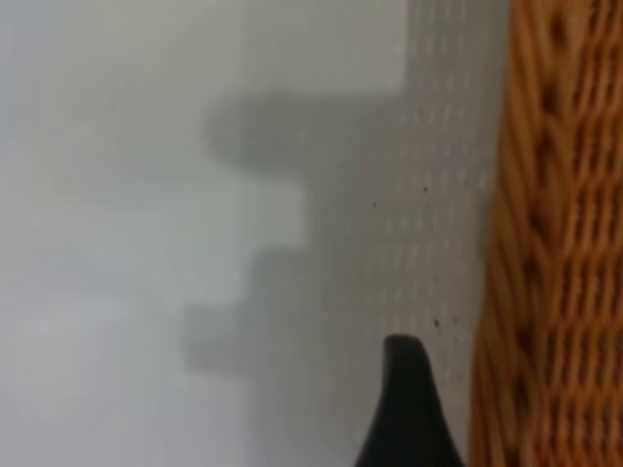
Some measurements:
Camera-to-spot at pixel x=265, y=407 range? around 23.4cm
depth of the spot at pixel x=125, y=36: around 22.6cm
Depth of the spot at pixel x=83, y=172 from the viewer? around 23.0cm
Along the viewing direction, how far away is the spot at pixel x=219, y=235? around 23.0cm
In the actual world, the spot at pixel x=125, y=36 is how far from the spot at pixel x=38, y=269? around 9.5cm
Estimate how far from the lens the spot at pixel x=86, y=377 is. around 23.4cm
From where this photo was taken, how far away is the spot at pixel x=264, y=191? around 22.8cm
